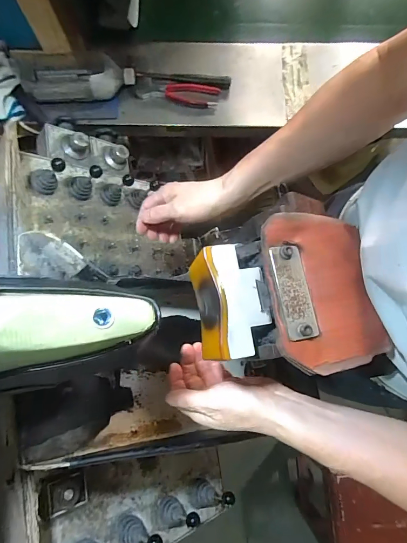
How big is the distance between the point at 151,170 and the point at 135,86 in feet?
1.116

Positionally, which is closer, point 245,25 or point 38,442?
point 38,442

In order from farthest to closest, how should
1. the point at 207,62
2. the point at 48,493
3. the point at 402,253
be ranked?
1. the point at 207,62
2. the point at 48,493
3. the point at 402,253

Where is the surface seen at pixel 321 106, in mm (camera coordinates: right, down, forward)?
(136, -191, 389)

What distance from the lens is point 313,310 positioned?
30.1cm

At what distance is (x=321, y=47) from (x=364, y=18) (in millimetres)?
219

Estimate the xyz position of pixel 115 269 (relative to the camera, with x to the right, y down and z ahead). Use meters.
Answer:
(-0.160, -0.004, 0.612)

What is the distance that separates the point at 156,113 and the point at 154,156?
29.8cm

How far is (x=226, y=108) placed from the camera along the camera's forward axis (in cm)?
77.3

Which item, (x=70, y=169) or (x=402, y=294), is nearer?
(x=402, y=294)

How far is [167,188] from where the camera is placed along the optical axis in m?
0.443

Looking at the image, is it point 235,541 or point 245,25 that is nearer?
point 245,25

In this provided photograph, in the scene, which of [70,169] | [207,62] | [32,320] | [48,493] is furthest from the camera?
[207,62]

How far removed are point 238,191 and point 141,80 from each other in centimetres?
52.2

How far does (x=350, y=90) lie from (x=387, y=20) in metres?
0.771

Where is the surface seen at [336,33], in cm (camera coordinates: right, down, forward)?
(35.2, -63.2, 89.7)

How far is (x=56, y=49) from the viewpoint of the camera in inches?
28.60

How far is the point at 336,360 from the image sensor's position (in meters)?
0.293

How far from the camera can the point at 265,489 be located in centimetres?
122.5

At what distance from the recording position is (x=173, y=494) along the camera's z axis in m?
0.577

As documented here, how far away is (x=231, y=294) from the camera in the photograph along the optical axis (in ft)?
0.984

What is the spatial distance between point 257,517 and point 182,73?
138.4 cm

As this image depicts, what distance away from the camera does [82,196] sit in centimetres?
60.2
